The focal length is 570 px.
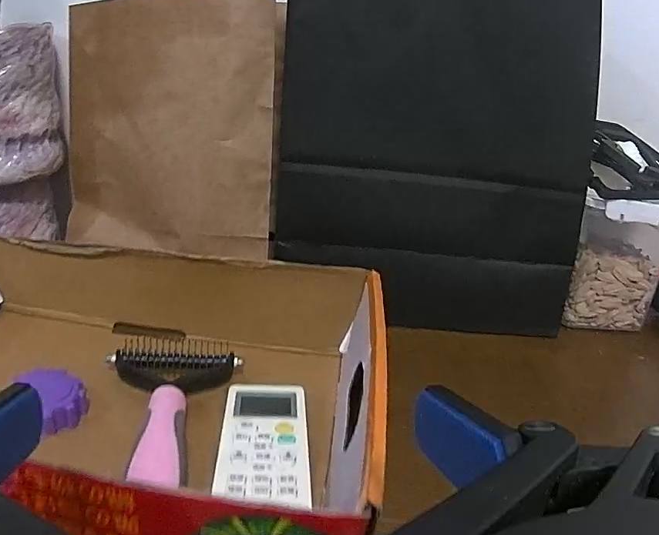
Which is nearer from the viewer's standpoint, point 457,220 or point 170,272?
point 170,272

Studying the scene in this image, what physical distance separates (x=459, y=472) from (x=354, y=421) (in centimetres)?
17.9

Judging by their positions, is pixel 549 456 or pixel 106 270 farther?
pixel 106 270

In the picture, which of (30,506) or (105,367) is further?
(105,367)

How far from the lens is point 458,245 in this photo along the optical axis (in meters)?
0.457

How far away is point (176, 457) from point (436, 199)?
280mm

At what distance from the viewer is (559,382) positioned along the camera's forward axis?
1.342ft

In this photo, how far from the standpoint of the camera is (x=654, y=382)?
41.4 centimetres

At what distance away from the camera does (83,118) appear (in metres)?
0.497

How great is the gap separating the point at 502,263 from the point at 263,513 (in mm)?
329

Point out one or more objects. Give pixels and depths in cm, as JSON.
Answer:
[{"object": "red-and-orange cardboard box", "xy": [371, 390], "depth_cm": 27.2}]

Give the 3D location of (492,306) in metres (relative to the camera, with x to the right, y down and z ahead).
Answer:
(0.138, 0.033, 0.470)

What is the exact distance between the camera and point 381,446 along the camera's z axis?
0.224m

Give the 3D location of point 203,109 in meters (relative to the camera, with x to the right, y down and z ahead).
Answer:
(-0.106, -0.136, 0.470)

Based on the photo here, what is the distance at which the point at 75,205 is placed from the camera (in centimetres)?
52.6

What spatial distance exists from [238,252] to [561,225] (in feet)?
0.915

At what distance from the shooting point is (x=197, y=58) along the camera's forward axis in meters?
0.460

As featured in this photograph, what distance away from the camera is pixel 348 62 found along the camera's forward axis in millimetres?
416
